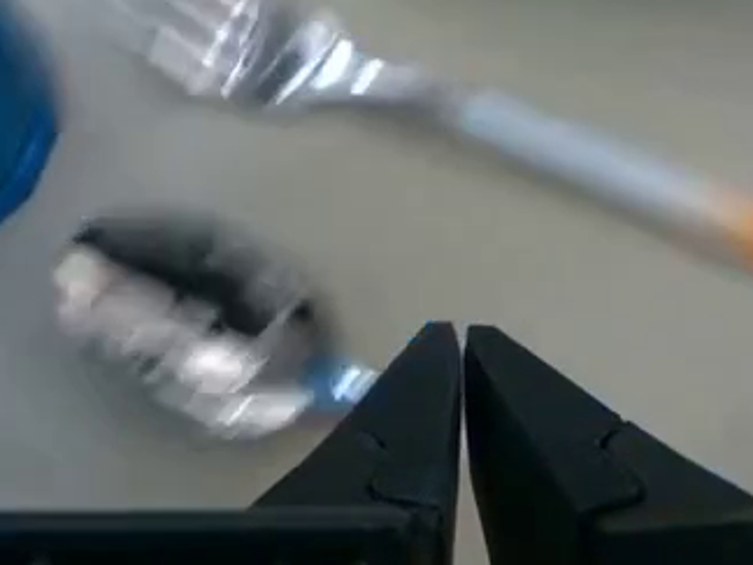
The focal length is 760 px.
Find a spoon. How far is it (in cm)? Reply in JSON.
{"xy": [184, 315], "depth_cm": 13.7}
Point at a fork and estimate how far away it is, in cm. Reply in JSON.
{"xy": [577, 166], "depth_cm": 15.5}
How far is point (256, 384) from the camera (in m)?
0.135
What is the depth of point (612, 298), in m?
0.147
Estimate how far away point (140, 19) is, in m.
0.162
